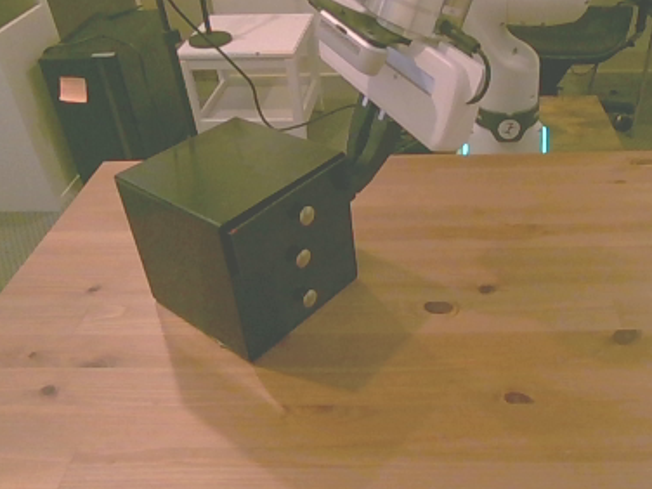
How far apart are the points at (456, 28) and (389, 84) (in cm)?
7.5
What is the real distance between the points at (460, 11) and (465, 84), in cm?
6.8
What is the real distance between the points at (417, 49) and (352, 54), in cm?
8.9
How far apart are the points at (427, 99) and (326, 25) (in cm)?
15.9
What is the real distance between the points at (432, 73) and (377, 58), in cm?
7.5
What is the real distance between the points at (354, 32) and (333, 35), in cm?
3.0
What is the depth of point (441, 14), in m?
0.56
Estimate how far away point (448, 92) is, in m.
0.54
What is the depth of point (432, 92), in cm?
55.7
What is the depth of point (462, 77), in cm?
54.0
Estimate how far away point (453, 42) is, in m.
0.55
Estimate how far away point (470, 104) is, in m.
0.56
